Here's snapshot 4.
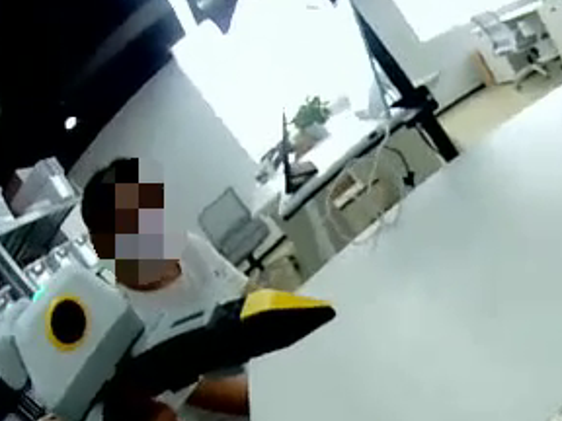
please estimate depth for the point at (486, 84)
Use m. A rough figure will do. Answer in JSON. {"estimate_m": 4.1}
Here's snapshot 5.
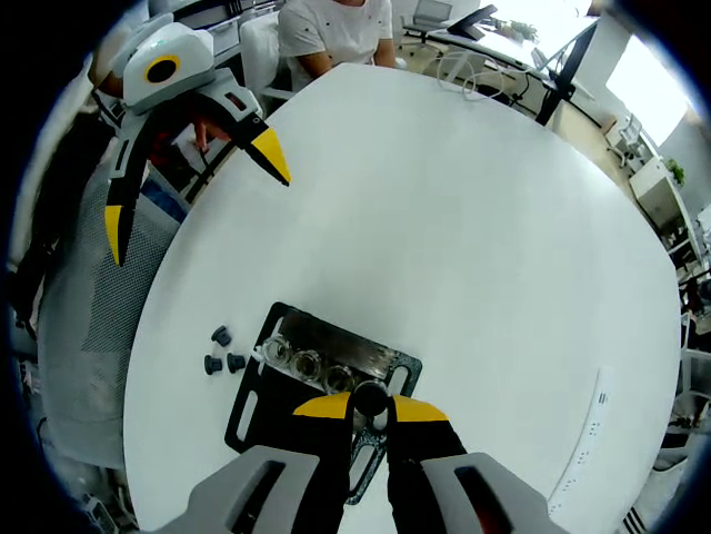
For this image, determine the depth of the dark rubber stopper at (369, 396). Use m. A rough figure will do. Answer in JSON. {"estimate_m": 0.1}
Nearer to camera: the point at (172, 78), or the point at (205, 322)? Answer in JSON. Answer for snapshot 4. {"estimate": "point at (205, 322)"}
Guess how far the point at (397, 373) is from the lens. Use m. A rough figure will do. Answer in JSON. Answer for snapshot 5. {"estimate_m": 0.2}
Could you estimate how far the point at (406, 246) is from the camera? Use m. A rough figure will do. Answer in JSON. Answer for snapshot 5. {"estimate_m": 0.2}
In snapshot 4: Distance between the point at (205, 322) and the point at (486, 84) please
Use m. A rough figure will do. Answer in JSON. {"estimate_m": 4.7}
